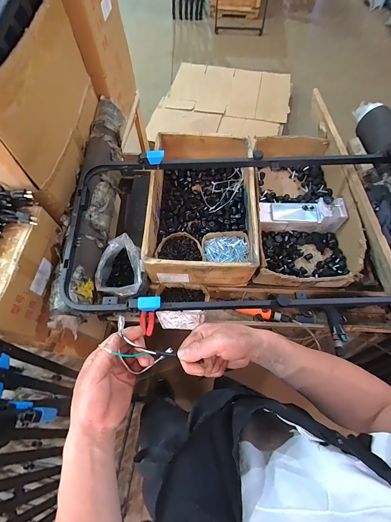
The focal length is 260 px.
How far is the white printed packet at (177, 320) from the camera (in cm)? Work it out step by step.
Edges: (157, 319), (204, 319)
Physical size ≈ 14.6 cm
Size in pixels = 204 - 157 = 47 px
Distance = focal length · physical size / size in pixels = 260 · 14.6 / 47 = 80.8 cm
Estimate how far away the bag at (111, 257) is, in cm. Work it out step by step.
Edges: (123, 233), (123, 297)
Physical size ≈ 20.6 cm
Size in pixels = 297 - 233 = 64 px
Distance = focal length · physical size / size in pixels = 260 · 20.6 / 64 = 83.7 cm
